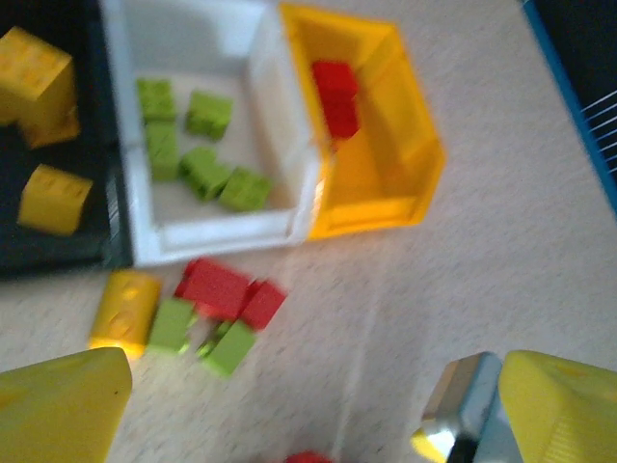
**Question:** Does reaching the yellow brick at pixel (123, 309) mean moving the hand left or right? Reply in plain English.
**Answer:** For alignment with the yellow brick at pixel (123, 309), the direction of travel is left.

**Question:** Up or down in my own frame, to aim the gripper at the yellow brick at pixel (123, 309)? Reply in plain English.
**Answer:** For pointing at the yellow brick at pixel (123, 309), the required vertical shift in the gripper's own frame is down.

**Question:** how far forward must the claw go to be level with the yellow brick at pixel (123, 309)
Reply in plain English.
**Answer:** In the pointing direction, the distance still to close between the jaws and the yellow brick at pixel (123, 309) is 108 mm.

